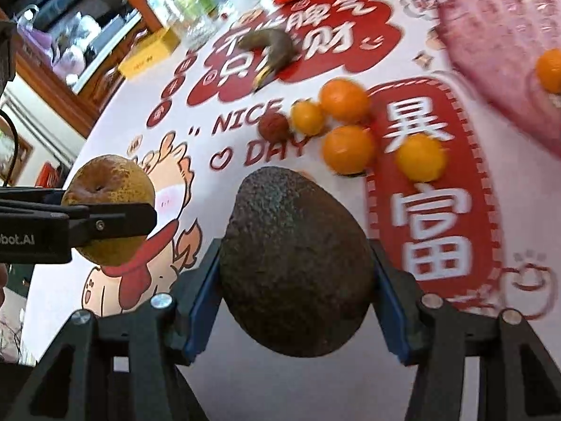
Which of these is closer to the viewer: the pink tray or the dark avocado?
dark avocado
Which of these is closer to the viewer: the lychee or the blackened banana?
lychee
I need the width of the lychee. [inches] Number only.
1.2
